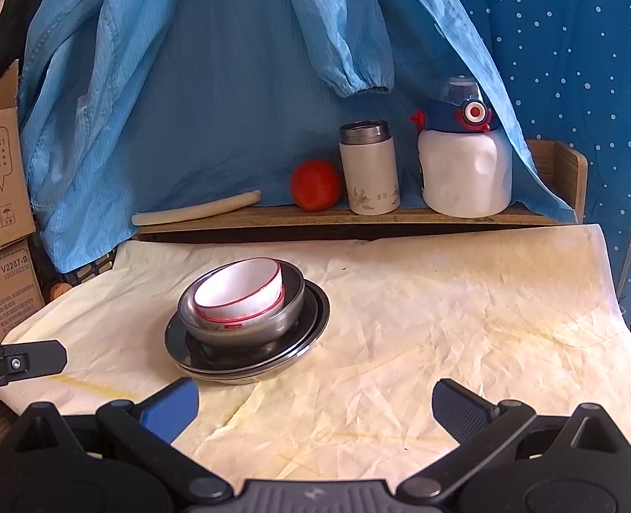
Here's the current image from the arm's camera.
(1) From where the camera sits, does the surface at 439,243 lie nearer than the table at 459,316? Format: JSON
Solution: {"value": false}
(2) Checking: how far is the surface at 489,394 from my camera right now? [centimeters] Format: JSON
Solution: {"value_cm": 24.9}
(3) How far apart are the table at 459,316 and the surface at 439,243 in real space, point to point? [centimeters] Format: JSON
Solution: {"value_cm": 12.0}
(4) Quick one: depth of the surface at 594,427? [centimeters] Format: JSON
Solution: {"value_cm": 6.4}
(5) Between the surface at 65,127 and the surface at 594,427, how far is it? [centimeters] Format: JSON
Solution: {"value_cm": 61.0}
